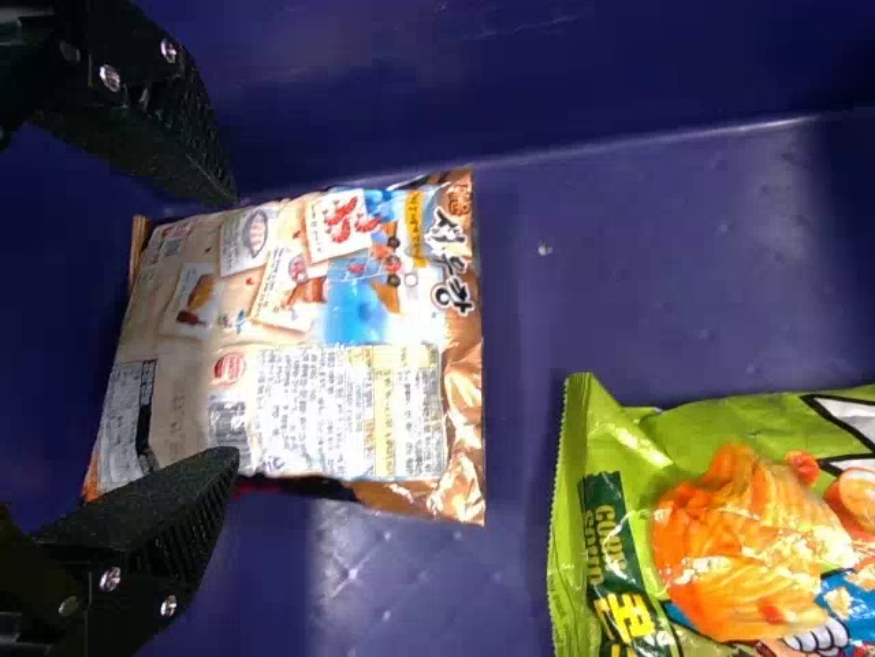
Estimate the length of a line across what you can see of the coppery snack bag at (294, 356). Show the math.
Actual size ≈ 14.0 cm
Edge pixels: (286, 477), (306, 195)
Size in the image = √((306 − 286)² + (477 − 195)²) = 283 px
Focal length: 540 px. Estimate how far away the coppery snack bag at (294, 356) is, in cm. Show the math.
Distance = focal length × actual size / size in the image = 540 × 14.0 / 283 = 26.7 cm
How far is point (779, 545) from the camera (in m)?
0.187
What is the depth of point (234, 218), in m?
0.282
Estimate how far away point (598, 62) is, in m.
0.238
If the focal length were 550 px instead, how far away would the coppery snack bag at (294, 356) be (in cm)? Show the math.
Distance = focal length × actual size / size in the image = 550 × 14.0 / 283 = 27.2 cm
